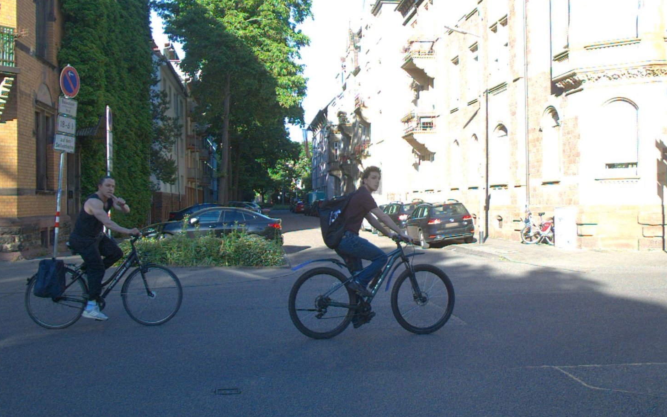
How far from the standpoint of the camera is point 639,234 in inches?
762

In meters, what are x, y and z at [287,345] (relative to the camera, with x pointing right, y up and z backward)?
(-0.46, -1.32, -7.49)

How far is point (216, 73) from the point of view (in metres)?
45.4

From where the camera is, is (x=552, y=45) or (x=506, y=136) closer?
(x=552, y=45)

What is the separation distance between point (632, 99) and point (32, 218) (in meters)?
16.1

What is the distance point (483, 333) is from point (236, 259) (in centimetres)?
1084

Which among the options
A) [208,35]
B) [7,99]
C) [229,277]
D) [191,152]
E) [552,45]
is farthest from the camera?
[191,152]

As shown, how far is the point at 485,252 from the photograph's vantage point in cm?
2105

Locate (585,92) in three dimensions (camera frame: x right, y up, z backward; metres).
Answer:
(7.00, 3.07, -20.19)

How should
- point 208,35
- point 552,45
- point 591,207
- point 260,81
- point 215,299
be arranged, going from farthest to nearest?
point 260,81 > point 208,35 > point 552,45 > point 591,207 > point 215,299

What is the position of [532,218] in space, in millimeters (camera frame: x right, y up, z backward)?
(6158, -301, -22668)

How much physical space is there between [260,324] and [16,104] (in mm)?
12236

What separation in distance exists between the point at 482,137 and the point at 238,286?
17.6 metres

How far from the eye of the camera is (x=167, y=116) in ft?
166

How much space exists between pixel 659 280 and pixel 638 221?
719cm

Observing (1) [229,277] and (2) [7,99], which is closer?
(1) [229,277]

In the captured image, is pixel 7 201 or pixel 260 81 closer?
pixel 7 201

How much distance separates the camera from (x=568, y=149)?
2146 centimetres

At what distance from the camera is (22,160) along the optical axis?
1871 centimetres

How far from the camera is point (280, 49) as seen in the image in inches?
1519

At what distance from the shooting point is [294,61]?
41305mm

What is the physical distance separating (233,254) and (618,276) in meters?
9.09

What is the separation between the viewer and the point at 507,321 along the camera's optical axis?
29.1ft
